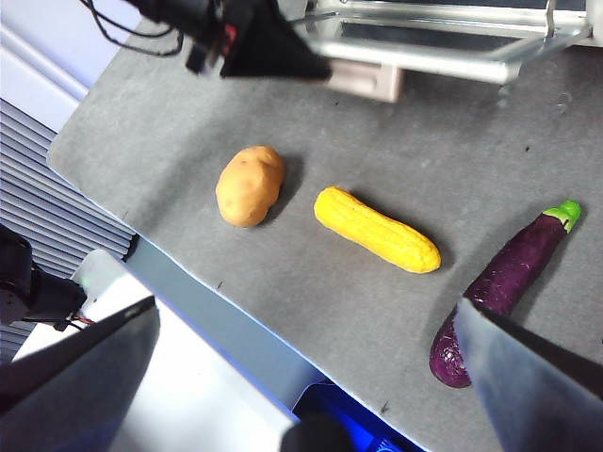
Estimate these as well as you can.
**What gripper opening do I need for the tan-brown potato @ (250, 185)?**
Roughly 6.5 centimetres

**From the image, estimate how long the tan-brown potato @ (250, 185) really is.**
Roughly 9.2 centimetres

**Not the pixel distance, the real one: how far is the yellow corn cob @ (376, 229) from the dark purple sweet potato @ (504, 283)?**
Roughly 10.8 centimetres

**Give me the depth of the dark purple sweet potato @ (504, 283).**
Roughly 29.9 centimetres

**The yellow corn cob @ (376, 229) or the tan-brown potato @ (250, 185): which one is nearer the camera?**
The yellow corn cob

